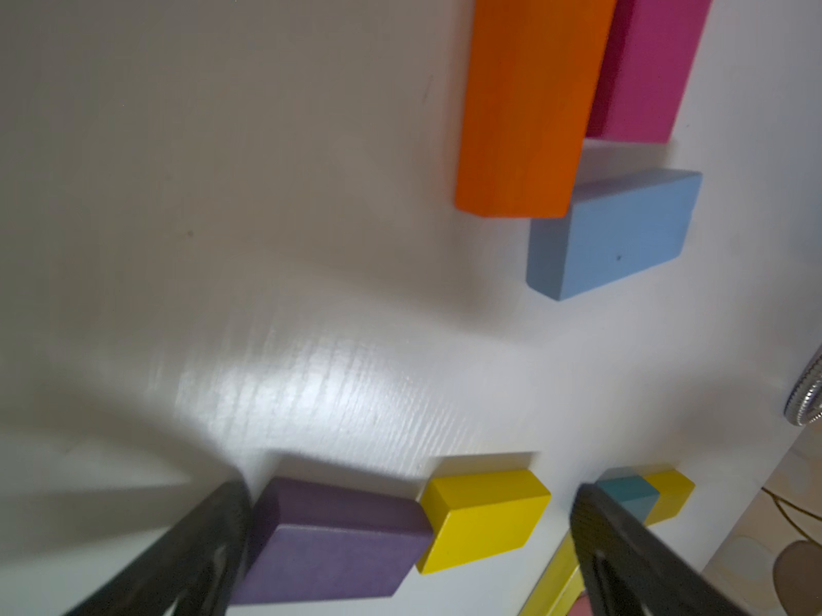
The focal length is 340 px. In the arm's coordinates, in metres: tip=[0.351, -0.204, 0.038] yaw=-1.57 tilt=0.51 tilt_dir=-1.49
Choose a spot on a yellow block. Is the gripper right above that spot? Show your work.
Yellow block: pixel (484, 509)
Spot straight below the gripper: (378, 448)
Error right in the picture ≈ 0.035 m
Error up in the picture ≈ -0.032 m
Picture right, in the arm's axes = (cos(yaw), sin(yaw)) = (cos(-1.57), sin(-1.57)) = (0.001, -1.000)
Picture up, in the arm's axes = (-sin(yaw), cos(yaw)) = (1.000, 0.001)
Move = error right × picture right + error up × picture up = 0.035 × (0.001, -1.000) + (-0.032) × (1.000, 0.001) = (-0.032, -0.035) m
New position = tip + move = (0.351, -0.204) + (-0.032, -0.035) = (0.319, -0.239) m
Length of the move = √((-0.032)² + (-0.035)²) = 0.047 m
Lined up (within 0.02 m)? 0.047 ≥ 0.02, so no
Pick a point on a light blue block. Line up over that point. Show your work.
Light blue block: pixel (621, 229)
Spot straight below the gripper: (378, 448)
Error right in the picture ≈ 0.076 m
Error up in the picture ≈ 0.061 m
Picture right, in the arm's axes = (cos(yaw), sin(yaw)) = (cos(-1.57), sin(-1.57)) = (0.001, -1.000)
Picture up, in the arm's axes = (-sin(yaw), cos(yaw)) = (1.000, 0.001)
Move = error right × picture right + error up × picture up = 0.076 × (0.001, -1.000) + 0.061 × (1.000, 0.001) = (0.061, -0.076) m
New position = tip + move = (0.351, -0.204) + (0.061, -0.076) = (0.412, -0.280) m
Length of the move = √(0.061² + (-0.076)²) = 0.097 m
Lined up already (within 0.02 m)? 0.097 ≥ 0.02, so no
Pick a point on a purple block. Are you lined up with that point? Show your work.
Purple block: pixel (337, 542)
Spot straight below the gripper: (378, 448)
Error right in the picture ≈ -0.019 m
Error up in the picture ≈ -0.015 m
Picture right, in the arm's axes = (cos(yaw), sin(yaw)) = (cos(-1.57), sin(-1.57)) = (0.001, -1.000)
Picture up, in the arm's axes = (-sin(yaw), cos(yaw)) = (1.000, 0.001)
Move = error right × picture right + error up × picture up = -0.019 × (0.001, -1.000) + (-0.015) × (1.000, 0.001) = (-0.015, 0.019) m
New position = tip + move = (0.351, -0.204) + (-0.015, 0.019) = (0.336, -0.185) m
Length of the move = √((-0.015)² + 0.019²) = 0.024 m
Lined up (within 0.02 m)? 0.024 ≥ 0.02, so no
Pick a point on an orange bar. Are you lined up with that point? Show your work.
Orange bar: pixel (539, 41)
Spot straight below the gripper: (378, 448)
Error right in the picture ≈ 0.034 m
Error up in the picture ≈ 0.102 m
Picture right, in the arm's axes = (cos(yaw), sin(yaw)) = (cos(-1.57), sin(-1.57)) = (0.001, -1.000)
Picture up, in the arm's axes = (-sin(yaw), cos(yaw)) = (1.000, 0.001)
Move = error right × picture right + error up × picture up = 0.034 × (0.001, -1.000) + 0.102 × (1.000, 0.001) = (0.102, -0.034) m
New position = tip + move = (0.351, -0.204) + (0.102, -0.034) = (0.453, -0.238) m
Length of the move = √(0.102² + (-0.034)²) = 0.108 m
Lined up (within 0.02 m)? 0.108 ≥ 0.02, so no
